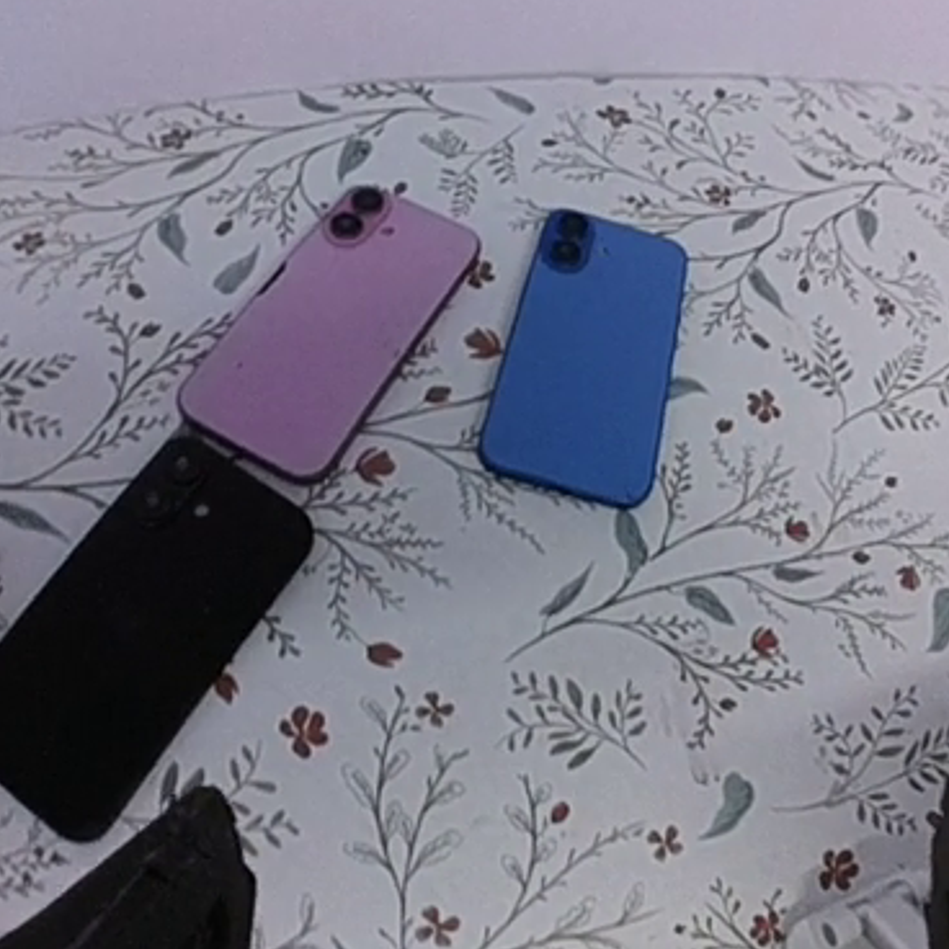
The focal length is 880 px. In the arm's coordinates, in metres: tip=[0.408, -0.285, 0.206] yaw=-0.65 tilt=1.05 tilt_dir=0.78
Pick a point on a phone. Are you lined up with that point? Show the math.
Phone: pixel (81, 697)
Spot straight below the gripper: (440, 889)
Gap right in the picture ≈ -0.128 m
Gap up in the picture ≈ 0.047 m
Picture right, in the arm's axes = (cos(yaw), sin(yaw)) = (cos(-0.65), sin(-0.65)) = (0.796, -0.605)
Picture up, in the arm's axes = (-sin(yaw), cos(yaw)) = (0.605, 0.796)
Move = gap right · picture right + gap up · picture up = -0.128 · (0.796, -0.605) + 0.047 · (0.605, 0.796) = (-0.073, 0.115) m
Target = tip + move = (0.408, -0.285) + (-0.073, 0.115) = (0.335, -0.170) m
Length of the move = √((-0.073)² + 0.115²) = 0.136 m
Lined up (within 0.02 m)? 0.136 ≥ 0.02, so no
